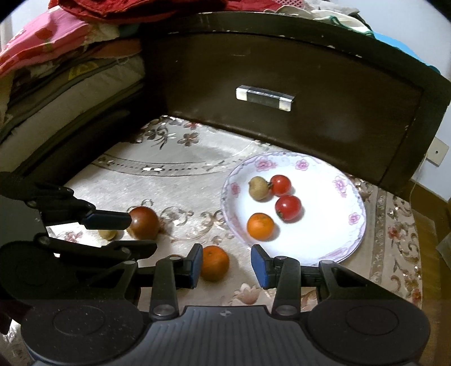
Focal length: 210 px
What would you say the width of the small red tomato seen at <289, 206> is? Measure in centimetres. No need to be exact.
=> I'd say 3 centimetres.
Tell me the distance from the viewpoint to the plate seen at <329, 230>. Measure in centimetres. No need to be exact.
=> About 23 centimetres.
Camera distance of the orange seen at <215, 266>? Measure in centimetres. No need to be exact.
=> Depth: 19 centimetres.
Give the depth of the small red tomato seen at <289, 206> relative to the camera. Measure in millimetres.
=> 234 millimetres.
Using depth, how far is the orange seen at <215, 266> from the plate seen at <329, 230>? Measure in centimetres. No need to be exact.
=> Around 15 centimetres, point to point.
